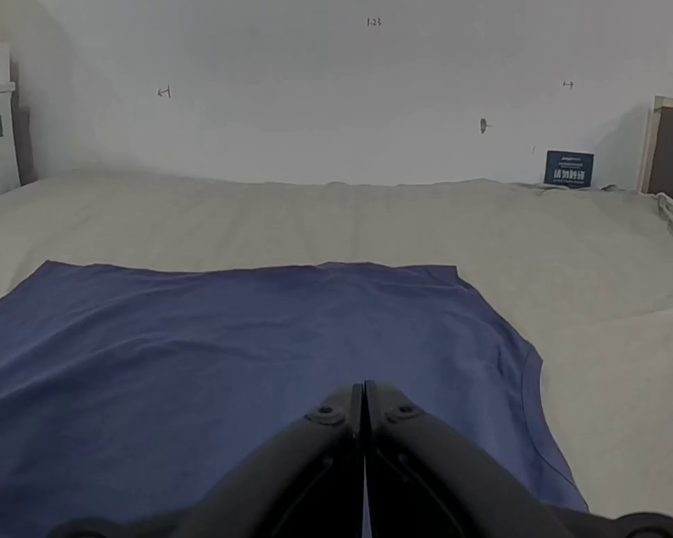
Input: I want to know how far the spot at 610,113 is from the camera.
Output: 98.4 cm from the camera.
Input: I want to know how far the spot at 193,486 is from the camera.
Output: 26.3 cm from the camera.
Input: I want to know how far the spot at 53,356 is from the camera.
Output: 36.2 cm from the camera.
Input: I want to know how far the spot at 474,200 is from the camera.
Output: 89.6 cm from the camera.
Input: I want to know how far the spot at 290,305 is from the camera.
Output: 48.9 cm from the camera.
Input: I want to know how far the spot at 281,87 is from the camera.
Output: 103.8 cm from the camera.
